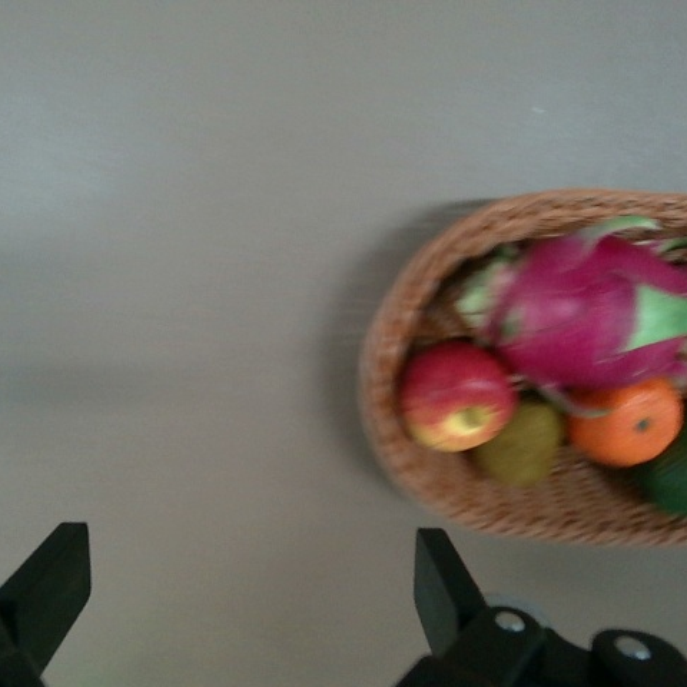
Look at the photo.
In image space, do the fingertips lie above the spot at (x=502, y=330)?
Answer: no
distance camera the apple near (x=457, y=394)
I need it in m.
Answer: 0.361 m
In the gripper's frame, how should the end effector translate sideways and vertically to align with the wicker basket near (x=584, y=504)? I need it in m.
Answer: right by 0.233 m, down by 0.076 m
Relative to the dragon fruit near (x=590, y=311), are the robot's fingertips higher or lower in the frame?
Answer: lower
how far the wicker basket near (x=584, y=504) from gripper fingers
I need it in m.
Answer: 0.346 m
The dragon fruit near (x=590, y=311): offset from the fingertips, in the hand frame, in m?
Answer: right by 0.187 m, up by 0.070 m, forward by 0.165 m
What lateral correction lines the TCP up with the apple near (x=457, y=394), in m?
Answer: right by 0.120 m
